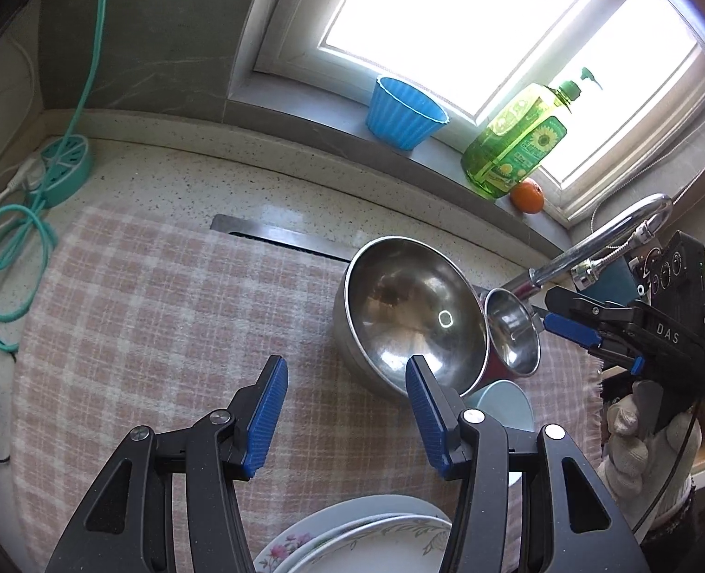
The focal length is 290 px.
The camera is separated from pixel 287,331 by 23.7 centimetres.
The distance from the camera to pixel 484,137 is 36.9 centimetres.
The distance from the camera to pixel 404,315 comes out to 25.4 centimetres.
When pixel 458,490 and pixel 180,180 are compared by distance to the camera, the closer is pixel 458,490.
Pixel 458,490 and pixel 158,318 sit about 33.6 centimetres from each other.
From where the picture was taken, pixel 158,318 is about 19.2 centimetres away.
